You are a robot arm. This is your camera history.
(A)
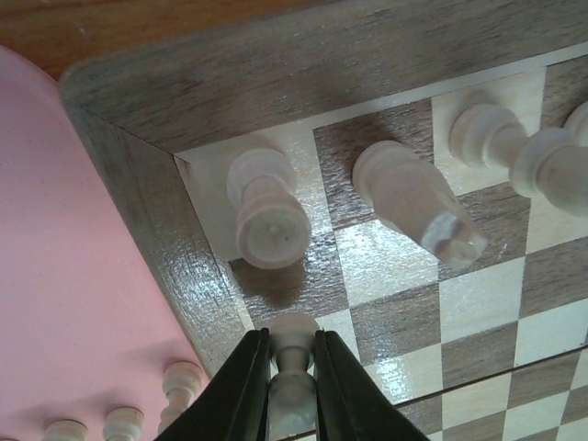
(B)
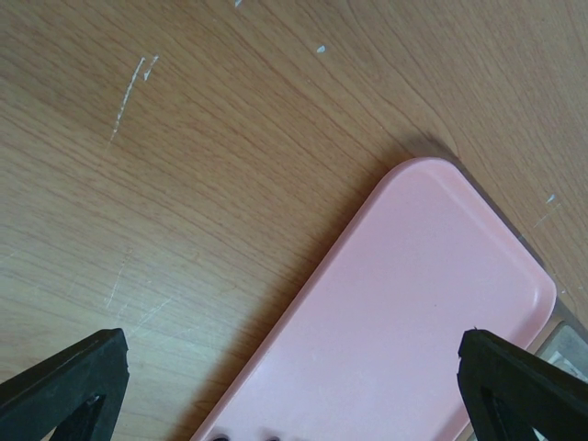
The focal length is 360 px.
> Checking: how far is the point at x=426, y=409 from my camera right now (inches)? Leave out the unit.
11.3
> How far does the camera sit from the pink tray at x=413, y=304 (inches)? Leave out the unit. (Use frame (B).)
9.4
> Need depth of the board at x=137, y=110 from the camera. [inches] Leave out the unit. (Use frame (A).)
3.1
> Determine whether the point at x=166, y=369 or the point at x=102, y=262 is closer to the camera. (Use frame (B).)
point at x=102, y=262
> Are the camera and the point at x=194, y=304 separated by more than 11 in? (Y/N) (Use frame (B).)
N
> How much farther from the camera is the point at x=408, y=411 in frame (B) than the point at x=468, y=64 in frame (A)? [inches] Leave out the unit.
7.6
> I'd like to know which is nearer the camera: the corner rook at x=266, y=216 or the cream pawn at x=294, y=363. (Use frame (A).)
corner rook
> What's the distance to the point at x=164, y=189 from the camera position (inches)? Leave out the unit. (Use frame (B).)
6.1
